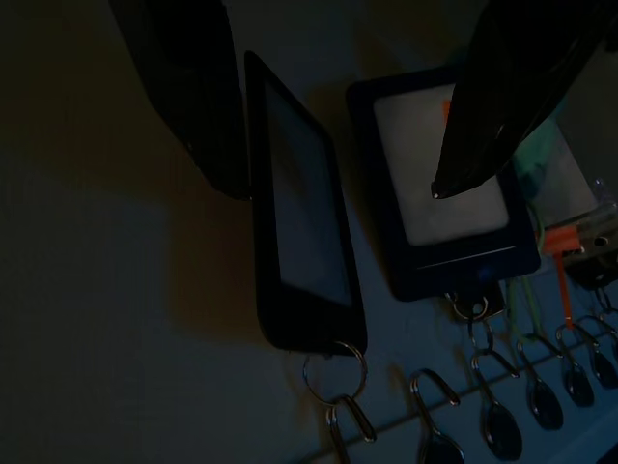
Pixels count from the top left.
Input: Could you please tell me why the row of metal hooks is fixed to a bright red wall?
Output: The wall isn't red; it looks dark greyish.
Input: What depth does the camera see point 134,367 at? Report lengths in centimetres.
Output: Close to 9.7 centimetres.
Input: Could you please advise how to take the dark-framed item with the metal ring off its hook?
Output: Grip it gently by its frame and ease the ring off the hook without pulling hard.
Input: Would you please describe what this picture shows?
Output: In a dimly lit scene, two dark gripper fingers reach towards a dark-framed rectangular item hanging by a metal ring from a row of hooks, with a blue-framed badge-like holder and other items hanging nearby.
